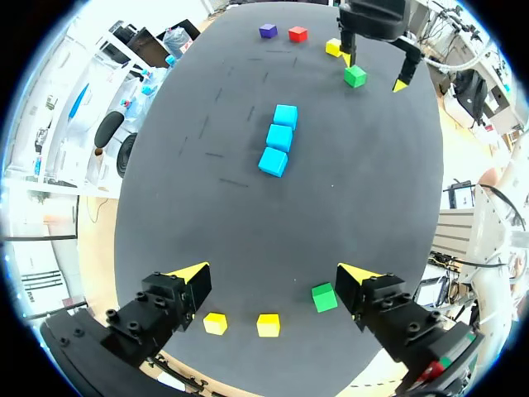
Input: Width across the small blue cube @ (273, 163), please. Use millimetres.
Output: About 34 millimetres.
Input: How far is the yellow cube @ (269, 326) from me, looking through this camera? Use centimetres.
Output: About 21.3 centimetres.
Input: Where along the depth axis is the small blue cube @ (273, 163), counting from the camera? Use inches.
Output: About 9.1 inches.
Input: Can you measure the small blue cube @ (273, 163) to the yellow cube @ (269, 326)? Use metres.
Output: About 0.239 metres.
